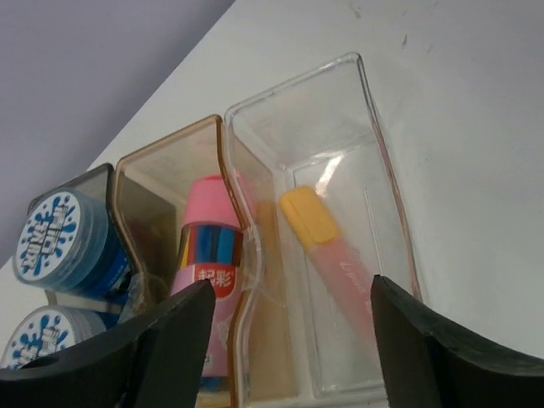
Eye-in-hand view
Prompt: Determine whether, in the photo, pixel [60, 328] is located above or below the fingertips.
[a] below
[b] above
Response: [a]

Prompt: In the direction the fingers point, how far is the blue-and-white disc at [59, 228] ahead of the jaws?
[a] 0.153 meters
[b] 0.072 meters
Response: [b]

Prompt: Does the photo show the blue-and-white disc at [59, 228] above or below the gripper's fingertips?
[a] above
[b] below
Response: [a]

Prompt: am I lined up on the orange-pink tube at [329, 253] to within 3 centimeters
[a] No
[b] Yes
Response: [a]

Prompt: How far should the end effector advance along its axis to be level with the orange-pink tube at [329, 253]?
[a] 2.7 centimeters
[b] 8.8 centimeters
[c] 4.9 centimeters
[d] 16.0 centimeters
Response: [c]

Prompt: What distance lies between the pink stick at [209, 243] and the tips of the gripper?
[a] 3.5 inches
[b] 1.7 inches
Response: [a]

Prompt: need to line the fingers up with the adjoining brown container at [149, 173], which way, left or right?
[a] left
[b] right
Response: [a]

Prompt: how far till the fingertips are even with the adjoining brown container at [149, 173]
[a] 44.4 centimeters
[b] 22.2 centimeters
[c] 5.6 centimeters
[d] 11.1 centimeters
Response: [d]

